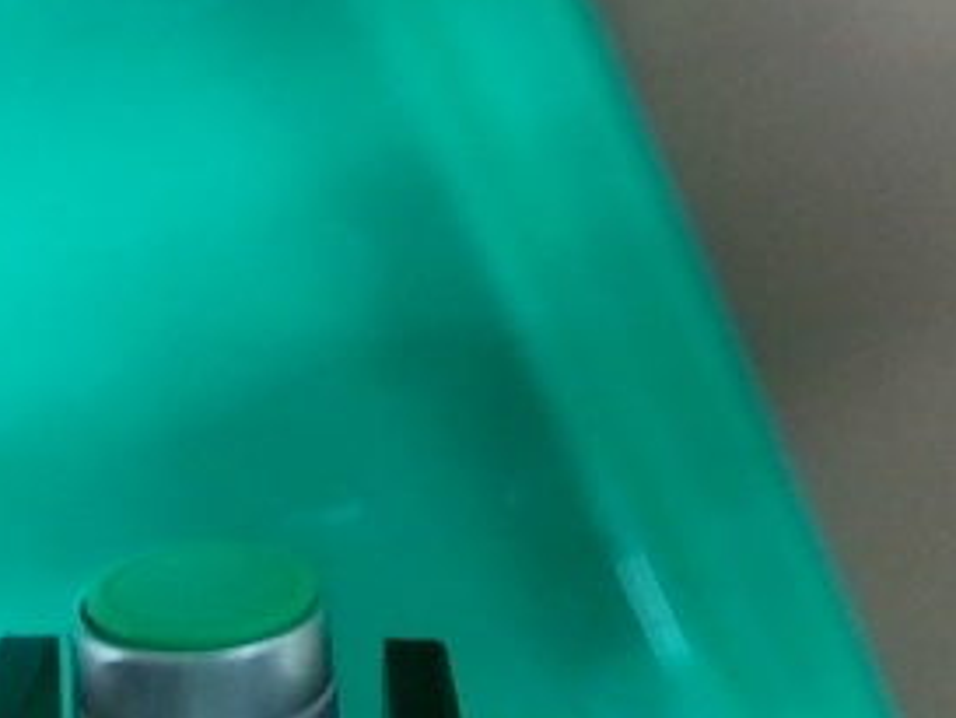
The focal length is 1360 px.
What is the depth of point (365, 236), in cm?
19.7
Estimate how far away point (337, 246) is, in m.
0.198
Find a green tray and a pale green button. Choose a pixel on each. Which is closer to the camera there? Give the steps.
Green tray: at (99, 152), depth ≈ 19.5 cm
Pale green button: at (187, 593), depth ≈ 14.6 cm
Compare the depths: 14.6 < 19.5
Closer to the camera: pale green button
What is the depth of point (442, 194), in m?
0.194
